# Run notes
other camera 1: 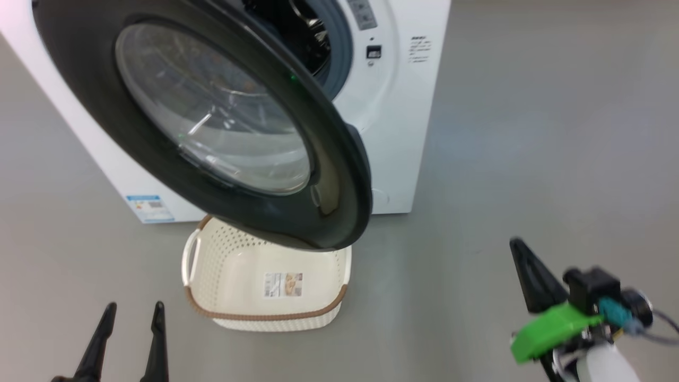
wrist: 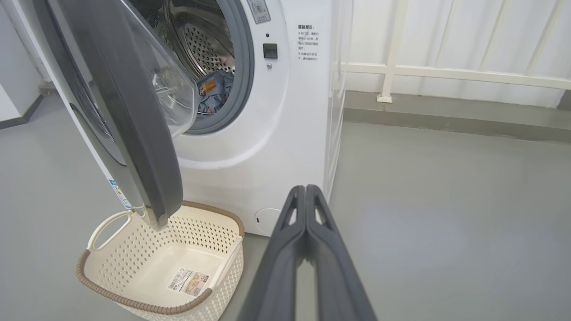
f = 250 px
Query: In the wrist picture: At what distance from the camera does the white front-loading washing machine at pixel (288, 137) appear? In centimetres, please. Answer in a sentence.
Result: The white front-loading washing machine at pixel (288, 137) sits about 40.6 cm away.
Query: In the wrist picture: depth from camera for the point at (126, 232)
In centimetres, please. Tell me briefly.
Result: 52.6 cm.
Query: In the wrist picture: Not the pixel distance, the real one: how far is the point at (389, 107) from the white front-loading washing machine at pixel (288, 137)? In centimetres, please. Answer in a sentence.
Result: It comes to 80.6 cm.
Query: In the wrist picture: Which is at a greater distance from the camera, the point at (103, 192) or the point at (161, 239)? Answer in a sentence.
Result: That would be the point at (103, 192).
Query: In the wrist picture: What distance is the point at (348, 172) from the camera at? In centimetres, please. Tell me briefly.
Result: Approximately 81.0 cm.
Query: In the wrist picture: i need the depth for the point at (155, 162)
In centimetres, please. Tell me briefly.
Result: 19.9 cm.
